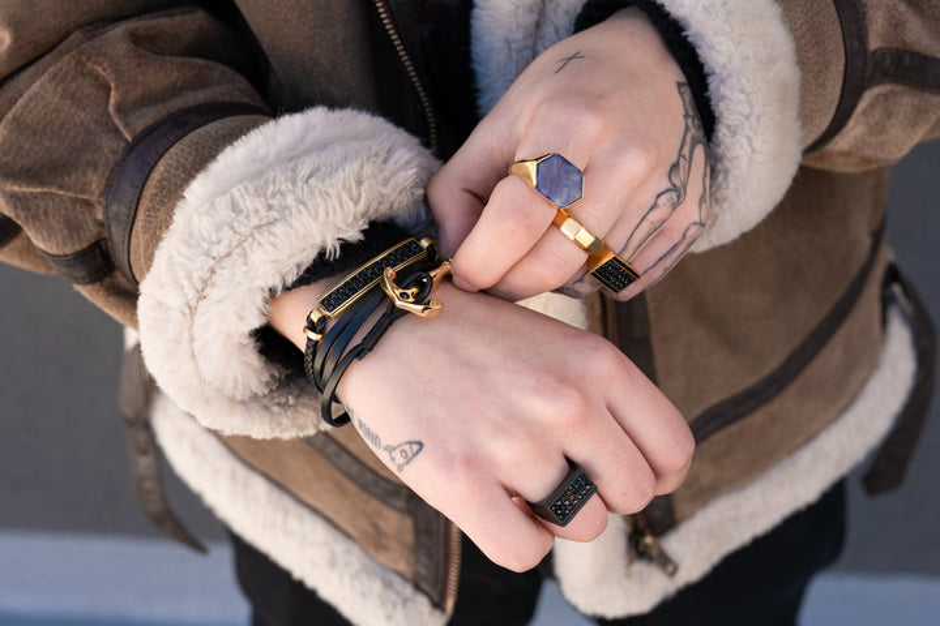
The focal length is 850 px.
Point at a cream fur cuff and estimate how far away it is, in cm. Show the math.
Position in the image: (266, 256)
Endpoints: (178, 402), (358, 112)
Size in the image = sqrt((358 - 178)**2 + (402 - 112)**2) = 341 px
Physical size ~ 15.5 cm
Depth = focal length * physical size / size in the image = 850 * 15.5 / 341 = 38.6 cm
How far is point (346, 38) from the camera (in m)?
0.481
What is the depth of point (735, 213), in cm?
42.0
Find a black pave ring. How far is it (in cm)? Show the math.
Position in the image: (565, 497)
Endpoints: (542, 518), (588, 477)
Size in the image = sqrt((588 - 542)**2 + (518 - 477)**2) = 62 px
Physical size ~ 2.5 cm
Depth = focal length * physical size / size in the image = 850 * 2.5 / 62 = 34.3 cm
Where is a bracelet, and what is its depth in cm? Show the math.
Position in the image: (363, 309)
Endpoints: (308, 378), (432, 241)
Size in the image = sqrt((432 - 308)**2 + (378 - 241)**2) = 185 px
Physical size ~ 8.0 cm
Depth = focal length * physical size / size in the image = 850 * 8.0 / 185 = 36.8 cm
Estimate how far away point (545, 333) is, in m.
0.363
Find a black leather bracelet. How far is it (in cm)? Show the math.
Position in the image: (344, 334)
Endpoints: (316, 385), (431, 264)
Size in the image = sqrt((431 - 316)**2 + (385 - 264)**2) = 167 px
Physical size ~ 7.2 cm
Depth = focal length * physical size / size in the image = 850 * 7.2 / 167 = 36.6 cm
